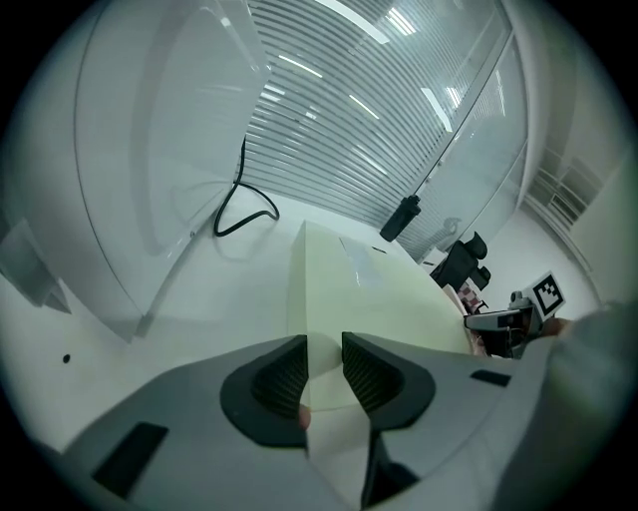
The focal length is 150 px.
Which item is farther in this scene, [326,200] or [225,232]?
[326,200]

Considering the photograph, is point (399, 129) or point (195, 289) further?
point (399, 129)

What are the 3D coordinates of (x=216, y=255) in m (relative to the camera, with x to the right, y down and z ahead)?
(-0.143, -0.004, 0.185)

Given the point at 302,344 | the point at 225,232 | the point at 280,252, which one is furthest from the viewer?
the point at 280,252

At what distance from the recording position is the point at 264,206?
341 millimetres

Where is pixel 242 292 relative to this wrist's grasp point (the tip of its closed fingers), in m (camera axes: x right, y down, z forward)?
(-0.102, -0.011, 0.058)

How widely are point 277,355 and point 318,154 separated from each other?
481mm

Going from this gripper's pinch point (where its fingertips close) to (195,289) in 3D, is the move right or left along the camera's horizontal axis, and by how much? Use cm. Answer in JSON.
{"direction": "left", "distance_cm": 14.6}

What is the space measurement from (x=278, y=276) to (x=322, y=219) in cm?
28.1

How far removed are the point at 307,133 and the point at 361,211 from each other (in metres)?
0.356

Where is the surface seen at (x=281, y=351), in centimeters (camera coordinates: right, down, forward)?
(-2.2, 5.4, 7.7)

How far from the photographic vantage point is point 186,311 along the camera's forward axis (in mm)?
117

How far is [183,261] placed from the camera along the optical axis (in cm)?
15.1

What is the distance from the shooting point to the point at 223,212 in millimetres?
255

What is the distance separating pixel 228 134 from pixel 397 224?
0.618 meters

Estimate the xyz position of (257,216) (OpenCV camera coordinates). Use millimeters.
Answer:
(-96, -64, 216)

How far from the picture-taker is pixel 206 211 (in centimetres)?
17.5

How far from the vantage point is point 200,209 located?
0.494 feet

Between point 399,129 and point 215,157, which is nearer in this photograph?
point 215,157

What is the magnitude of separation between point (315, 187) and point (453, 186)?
816mm

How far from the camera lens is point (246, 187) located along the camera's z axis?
368mm

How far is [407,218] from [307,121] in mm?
497

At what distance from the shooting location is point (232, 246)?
210mm

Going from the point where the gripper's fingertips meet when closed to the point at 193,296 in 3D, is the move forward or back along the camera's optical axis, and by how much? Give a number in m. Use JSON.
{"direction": "forward", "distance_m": 0.021}

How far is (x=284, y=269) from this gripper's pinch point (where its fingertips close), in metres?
0.141

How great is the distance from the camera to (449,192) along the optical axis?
0.673 meters

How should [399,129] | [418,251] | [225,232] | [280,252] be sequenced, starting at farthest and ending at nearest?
[418,251]
[399,129]
[280,252]
[225,232]
